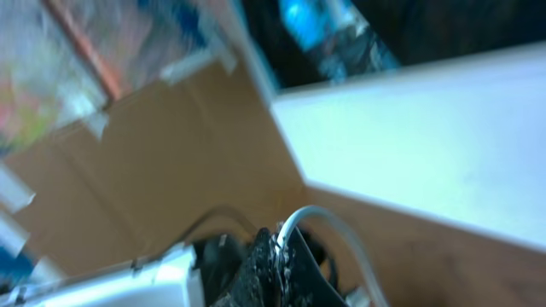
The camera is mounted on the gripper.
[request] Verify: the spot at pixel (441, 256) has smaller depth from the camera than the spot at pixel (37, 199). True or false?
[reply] True
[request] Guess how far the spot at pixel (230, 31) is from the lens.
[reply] About 37.2 inches
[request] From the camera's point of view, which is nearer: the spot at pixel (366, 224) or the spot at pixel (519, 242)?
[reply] The spot at pixel (519, 242)
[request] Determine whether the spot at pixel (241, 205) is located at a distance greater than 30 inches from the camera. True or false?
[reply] True
